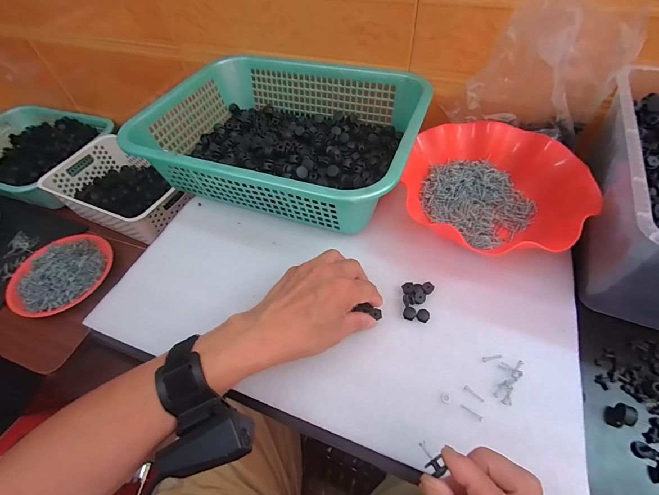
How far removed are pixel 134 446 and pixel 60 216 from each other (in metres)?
0.783

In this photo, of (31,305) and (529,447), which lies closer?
(529,447)

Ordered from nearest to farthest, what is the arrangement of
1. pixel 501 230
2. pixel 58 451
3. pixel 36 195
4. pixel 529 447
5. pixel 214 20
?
pixel 58 451, pixel 529 447, pixel 501 230, pixel 214 20, pixel 36 195

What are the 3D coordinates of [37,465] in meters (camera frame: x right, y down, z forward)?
(-0.209, 0.156, 0.231)

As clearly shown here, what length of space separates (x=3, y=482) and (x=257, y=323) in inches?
7.89

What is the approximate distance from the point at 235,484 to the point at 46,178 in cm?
76.3

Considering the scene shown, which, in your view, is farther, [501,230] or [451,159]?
[451,159]

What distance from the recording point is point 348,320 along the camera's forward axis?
1.019ft

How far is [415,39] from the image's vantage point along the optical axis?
468 millimetres

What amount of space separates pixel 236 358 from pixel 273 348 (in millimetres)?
30

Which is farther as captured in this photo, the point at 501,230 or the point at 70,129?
the point at 70,129

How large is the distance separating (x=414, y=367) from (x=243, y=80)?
0.557 m

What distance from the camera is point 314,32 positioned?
20.17 inches

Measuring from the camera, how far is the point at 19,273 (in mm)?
667

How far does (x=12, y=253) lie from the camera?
71.8cm

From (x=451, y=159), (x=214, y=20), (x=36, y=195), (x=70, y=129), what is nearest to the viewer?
(x=451, y=159)

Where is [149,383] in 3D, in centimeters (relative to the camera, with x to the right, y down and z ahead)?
(-14.3, 10.8, 25.6)

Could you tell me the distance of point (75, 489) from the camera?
0.762 ft

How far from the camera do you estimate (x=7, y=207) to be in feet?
2.574

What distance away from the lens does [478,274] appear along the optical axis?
381mm

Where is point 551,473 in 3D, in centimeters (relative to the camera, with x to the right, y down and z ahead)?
(18.3, 18.6, 26.5)

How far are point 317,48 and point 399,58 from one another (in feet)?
0.443

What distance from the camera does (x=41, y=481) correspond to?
0.228 m
